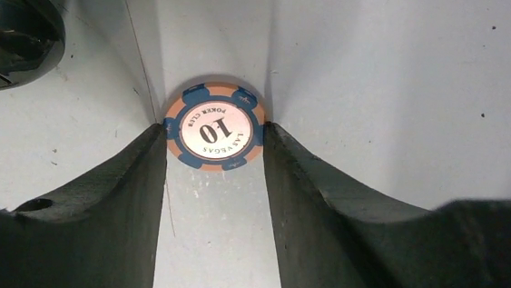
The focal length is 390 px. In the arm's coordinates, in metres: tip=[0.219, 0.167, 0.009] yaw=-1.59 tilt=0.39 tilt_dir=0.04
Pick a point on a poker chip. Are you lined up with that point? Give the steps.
Poker chip: at (216, 114)
Spot straight below the gripper: (214, 131)
Error right in the picture ≈ 0.002 m
Error up in the picture ≈ 0.009 m
Picture right, in the arm's axes = (cos(yaw), sin(yaw)) = (cos(-1.59), sin(-1.59)) = (-0.019, -1.000)
Picture up, in the arm's axes = (-sin(yaw), cos(yaw)) = (1.000, -0.019)
Move = error right * picture right + error up * picture up = 0.002 * (-0.019, -1.000) + 0.009 * (1.000, -0.019) = (0.009, -0.002) m
New position = tip + move = (0.219, 0.167) + (0.009, -0.002) = (0.228, 0.165) m
Length of the move = sqrt(0.009^2 + (-0.002)^2) = 0.009 m
Lined up (within 0.02 m)? 0.009 < 0.02, so yes
